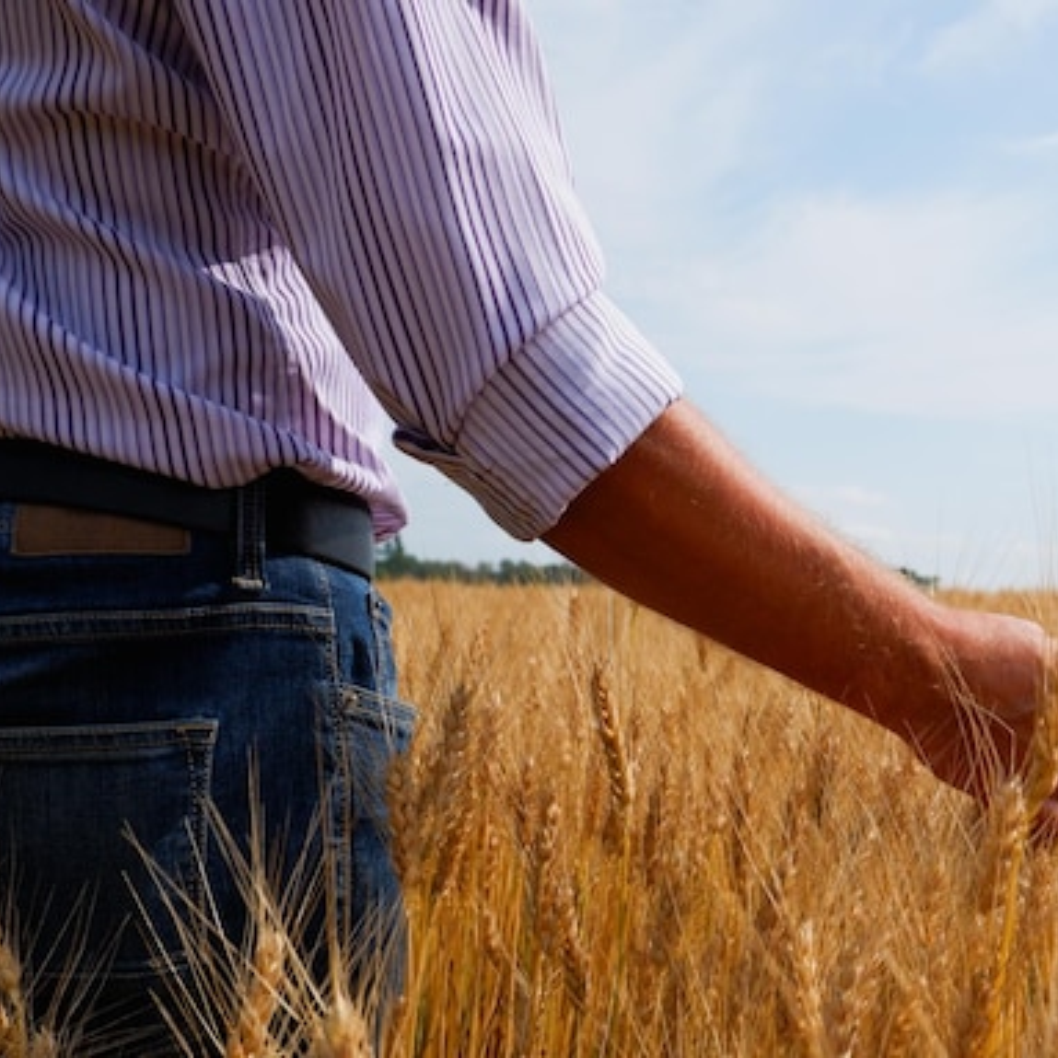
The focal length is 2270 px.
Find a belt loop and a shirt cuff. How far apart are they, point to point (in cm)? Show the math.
Belt loop: at (252, 537), depth ≈ 128.8 cm
Shirt cuff: at (553, 418), depth ≈ 119.3 cm
Offset across the image ≈ 19.3 cm
Depth offset = 128.8 − 119.3 = 9.5 cm
Total distance = √(offset across the image² + depth offset²) = √(19.3² + 9.5²) = 21.5 cm
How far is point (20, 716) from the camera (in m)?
1.267
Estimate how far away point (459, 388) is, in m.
1.194
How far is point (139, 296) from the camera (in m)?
1.288
